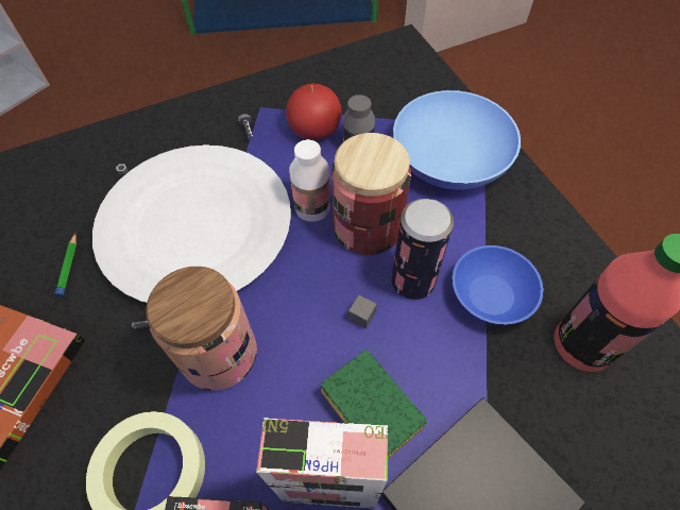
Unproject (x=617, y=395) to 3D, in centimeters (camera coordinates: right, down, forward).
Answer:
(29.8, 15.1, 55.5)

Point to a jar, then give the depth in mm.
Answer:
(202, 327), 457 mm

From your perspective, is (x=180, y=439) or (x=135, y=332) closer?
(x=180, y=439)

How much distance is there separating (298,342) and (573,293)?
13.09 inches

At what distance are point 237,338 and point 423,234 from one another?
20.5cm

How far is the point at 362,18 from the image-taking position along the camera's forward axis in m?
1.93

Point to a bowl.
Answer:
(497, 285)

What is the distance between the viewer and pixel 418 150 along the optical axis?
734 millimetres

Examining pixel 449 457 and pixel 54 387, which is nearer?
pixel 449 457

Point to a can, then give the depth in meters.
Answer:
[421,248], 0.516 meters

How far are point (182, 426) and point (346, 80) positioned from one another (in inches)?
22.32

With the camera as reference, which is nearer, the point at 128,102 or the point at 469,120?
the point at 469,120

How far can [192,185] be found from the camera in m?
0.71

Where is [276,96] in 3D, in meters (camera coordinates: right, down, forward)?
(-0.098, -0.246, 0.803)

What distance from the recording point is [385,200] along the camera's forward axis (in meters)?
0.55

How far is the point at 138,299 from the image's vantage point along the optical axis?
0.60 metres

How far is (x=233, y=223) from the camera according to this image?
26.48 inches

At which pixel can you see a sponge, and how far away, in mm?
(373, 400), 527 mm

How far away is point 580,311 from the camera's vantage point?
20.58 inches

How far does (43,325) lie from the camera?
0.58 m

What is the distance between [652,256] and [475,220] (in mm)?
259
